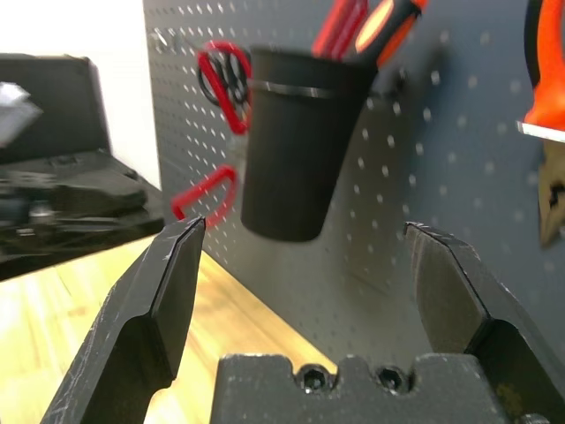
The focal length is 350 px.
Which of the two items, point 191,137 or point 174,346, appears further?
point 191,137

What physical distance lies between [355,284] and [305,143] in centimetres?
17.3

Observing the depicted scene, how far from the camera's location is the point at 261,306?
462 mm

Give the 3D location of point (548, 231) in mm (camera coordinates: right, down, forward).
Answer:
(153, 14, 197)

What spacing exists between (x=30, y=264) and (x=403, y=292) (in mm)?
766

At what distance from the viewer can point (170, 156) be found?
0.59 metres

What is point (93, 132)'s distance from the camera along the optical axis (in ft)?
4.39

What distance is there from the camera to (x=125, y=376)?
0.07 m

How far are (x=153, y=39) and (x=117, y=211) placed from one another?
482mm

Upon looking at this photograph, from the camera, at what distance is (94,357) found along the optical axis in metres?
0.07

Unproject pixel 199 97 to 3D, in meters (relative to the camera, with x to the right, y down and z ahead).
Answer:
(-0.108, -0.150, 0.474)

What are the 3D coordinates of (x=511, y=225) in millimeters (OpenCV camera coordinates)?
(144, 11, 215)

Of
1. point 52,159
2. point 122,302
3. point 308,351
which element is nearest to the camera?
point 122,302

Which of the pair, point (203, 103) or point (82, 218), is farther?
point (82, 218)

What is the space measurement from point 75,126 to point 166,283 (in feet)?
4.74

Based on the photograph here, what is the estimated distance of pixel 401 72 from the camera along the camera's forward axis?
0.25 metres

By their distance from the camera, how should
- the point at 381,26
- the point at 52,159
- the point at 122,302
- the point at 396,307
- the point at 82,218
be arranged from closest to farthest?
the point at 122,302, the point at 381,26, the point at 396,307, the point at 82,218, the point at 52,159

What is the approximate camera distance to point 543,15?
148 mm

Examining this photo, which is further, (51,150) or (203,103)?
(51,150)

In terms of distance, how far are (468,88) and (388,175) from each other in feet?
0.27

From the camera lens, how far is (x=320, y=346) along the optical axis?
39.1 cm

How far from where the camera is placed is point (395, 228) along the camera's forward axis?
28.1 cm

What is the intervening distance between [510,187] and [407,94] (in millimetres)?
91
